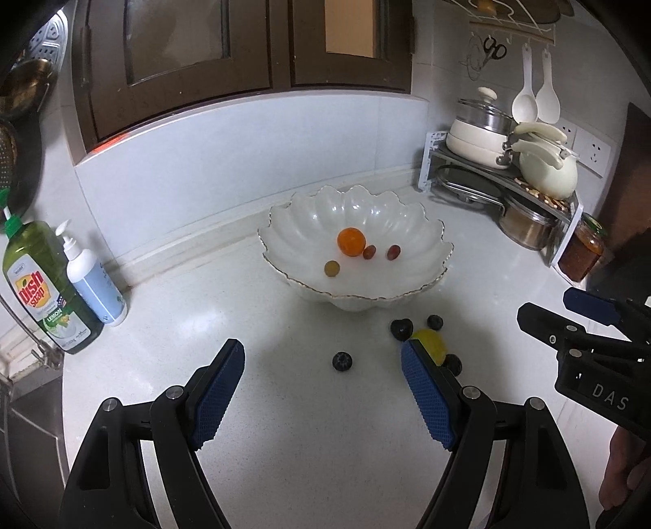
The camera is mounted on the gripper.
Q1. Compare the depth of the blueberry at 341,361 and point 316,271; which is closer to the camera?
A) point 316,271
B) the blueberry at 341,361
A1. B

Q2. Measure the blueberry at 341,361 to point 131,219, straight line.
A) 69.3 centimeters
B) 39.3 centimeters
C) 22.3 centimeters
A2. B

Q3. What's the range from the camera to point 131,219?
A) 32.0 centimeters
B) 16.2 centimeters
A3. A

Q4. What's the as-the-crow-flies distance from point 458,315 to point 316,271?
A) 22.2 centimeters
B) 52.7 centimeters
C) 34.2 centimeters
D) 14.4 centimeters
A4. A

